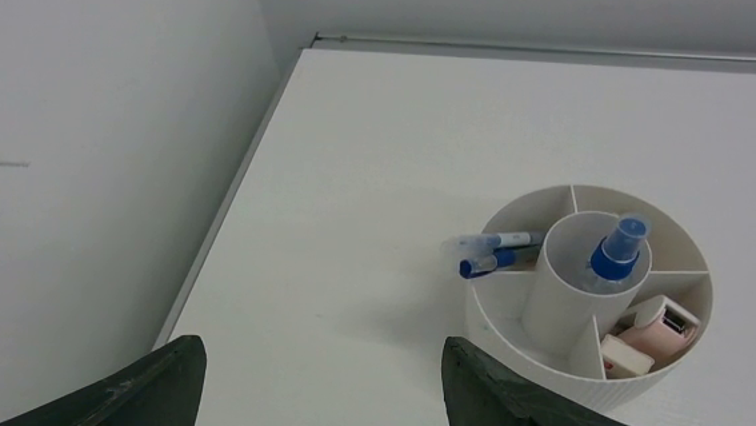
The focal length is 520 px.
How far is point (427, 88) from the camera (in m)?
0.575
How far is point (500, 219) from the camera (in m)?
0.366
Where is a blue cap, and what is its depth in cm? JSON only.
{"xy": [614, 258], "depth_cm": 29.2}
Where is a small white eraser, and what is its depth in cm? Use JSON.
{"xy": [626, 362], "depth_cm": 31.1}
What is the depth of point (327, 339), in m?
0.439
